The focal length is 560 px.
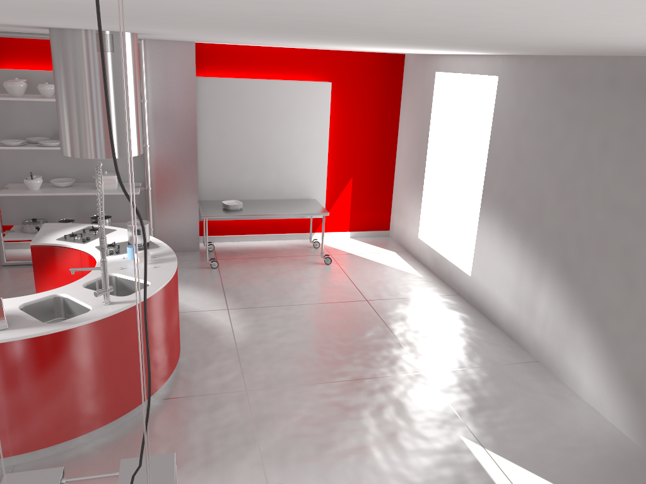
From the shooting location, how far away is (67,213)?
685 cm

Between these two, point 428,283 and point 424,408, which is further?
point 428,283

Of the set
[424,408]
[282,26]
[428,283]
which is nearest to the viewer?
[282,26]

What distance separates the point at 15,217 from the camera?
6.72 m

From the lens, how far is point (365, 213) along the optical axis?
8185mm

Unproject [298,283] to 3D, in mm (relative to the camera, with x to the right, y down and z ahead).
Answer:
(-280, 484, 6456)

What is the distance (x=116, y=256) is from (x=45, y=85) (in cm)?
265

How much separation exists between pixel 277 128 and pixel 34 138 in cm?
284

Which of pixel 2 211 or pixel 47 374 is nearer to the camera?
pixel 47 374

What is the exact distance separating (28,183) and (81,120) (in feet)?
7.93

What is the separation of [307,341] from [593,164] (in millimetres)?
2813

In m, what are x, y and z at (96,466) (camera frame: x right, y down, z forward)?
(-1.41, 1.40, 3.48)

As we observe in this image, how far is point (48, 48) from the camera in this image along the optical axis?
651 cm

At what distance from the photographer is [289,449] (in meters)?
3.72

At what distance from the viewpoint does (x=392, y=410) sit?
4.19m

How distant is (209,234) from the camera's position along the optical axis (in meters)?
7.69

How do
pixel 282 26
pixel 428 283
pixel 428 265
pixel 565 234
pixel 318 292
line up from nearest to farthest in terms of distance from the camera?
1. pixel 282 26
2. pixel 565 234
3. pixel 318 292
4. pixel 428 283
5. pixel 428 265

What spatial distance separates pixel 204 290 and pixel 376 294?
75.5 inches

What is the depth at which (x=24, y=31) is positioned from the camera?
580 cm

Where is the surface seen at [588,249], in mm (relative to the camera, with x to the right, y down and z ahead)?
(2063, 61, 4339)

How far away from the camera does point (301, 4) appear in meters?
1.39

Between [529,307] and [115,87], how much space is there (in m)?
3.98

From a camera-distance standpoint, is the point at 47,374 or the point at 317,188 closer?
the point at 47,374
